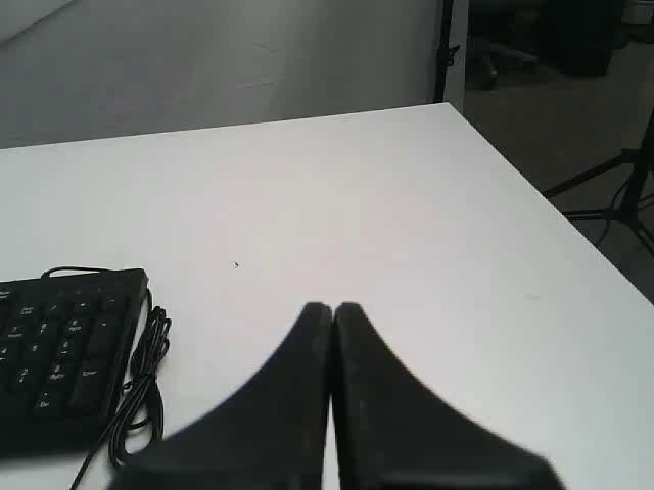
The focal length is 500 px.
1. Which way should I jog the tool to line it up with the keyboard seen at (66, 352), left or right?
Left
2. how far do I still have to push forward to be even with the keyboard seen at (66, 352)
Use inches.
6.0in
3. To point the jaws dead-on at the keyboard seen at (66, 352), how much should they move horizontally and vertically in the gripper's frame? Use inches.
Left by 5.9in and down by 4.0in
